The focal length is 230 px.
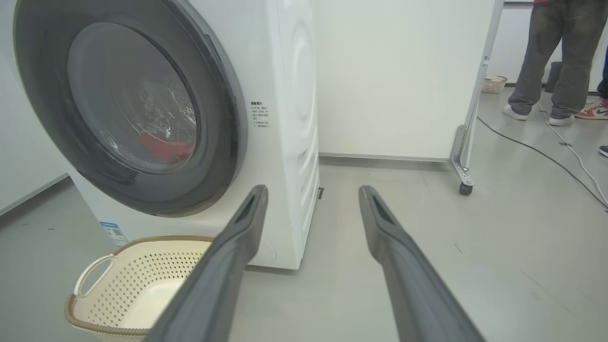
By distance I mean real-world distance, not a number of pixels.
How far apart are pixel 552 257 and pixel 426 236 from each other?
1.061 feet

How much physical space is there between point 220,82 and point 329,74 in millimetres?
642

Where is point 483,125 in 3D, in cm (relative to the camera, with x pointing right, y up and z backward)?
(117.1, 40.2, -148.6)

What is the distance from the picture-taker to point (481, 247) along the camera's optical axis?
65.7 centimetres

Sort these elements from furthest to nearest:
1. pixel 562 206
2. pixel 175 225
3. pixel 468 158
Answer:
pixel 468 158 > pixel 562 206 > pixel 175 225

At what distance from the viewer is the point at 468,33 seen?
738mm

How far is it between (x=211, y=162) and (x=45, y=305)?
0.65 meters

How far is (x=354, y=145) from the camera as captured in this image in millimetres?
1022

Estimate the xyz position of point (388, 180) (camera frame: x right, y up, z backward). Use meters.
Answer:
(0.366, 0.030, -0.999)

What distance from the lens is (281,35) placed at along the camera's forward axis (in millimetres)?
377

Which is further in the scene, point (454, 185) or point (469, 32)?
point (454, 185)

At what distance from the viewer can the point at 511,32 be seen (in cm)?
220.1

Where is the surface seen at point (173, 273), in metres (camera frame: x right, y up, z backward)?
(-0.351, -0.233, -0.620)

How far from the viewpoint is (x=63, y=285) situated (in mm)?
634

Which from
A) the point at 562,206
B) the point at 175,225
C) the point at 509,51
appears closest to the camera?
the point at 175,225

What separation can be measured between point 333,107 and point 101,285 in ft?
2.97

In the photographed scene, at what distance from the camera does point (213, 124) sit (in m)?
0.40

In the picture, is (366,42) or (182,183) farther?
(366,42)

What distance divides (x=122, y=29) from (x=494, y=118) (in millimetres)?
2064

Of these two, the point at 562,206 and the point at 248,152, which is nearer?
the point at 248,152

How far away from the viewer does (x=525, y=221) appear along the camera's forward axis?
2.384 ft

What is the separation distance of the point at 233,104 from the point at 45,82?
410mm

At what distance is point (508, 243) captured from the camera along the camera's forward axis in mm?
657
